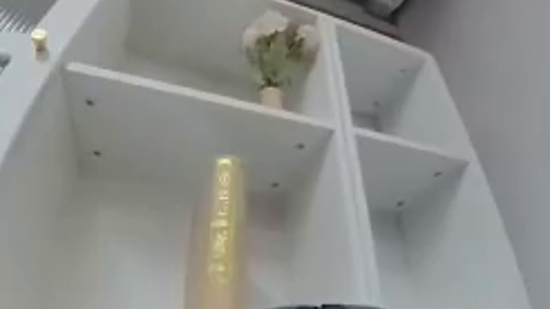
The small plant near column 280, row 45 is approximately 0.14 m in width.
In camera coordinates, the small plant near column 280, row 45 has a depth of 0.64 m.
